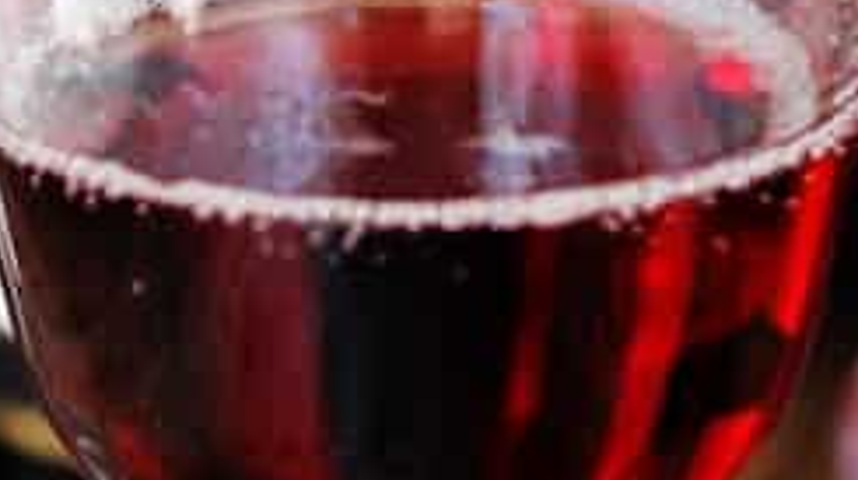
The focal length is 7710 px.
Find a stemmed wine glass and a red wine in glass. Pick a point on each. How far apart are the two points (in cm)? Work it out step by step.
Stemmed wine glass: pixel (421, 162), depth ≈ 49.8 cm
Red wine in glass: pixel (414, 268), depth ≈ 49.5 cm
Offset across the image ≈ 0.7 cm
Depth offset = 49.8 - 49.5 = 0.3 cm
Straight-line distance = sqrt(offset across the image^2 + depth offset^2) = sqrt(0.7^2 + 0.3^2) = 0.8 cm
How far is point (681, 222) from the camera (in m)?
0.498
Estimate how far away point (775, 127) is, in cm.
50.6
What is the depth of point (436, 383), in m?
0.498
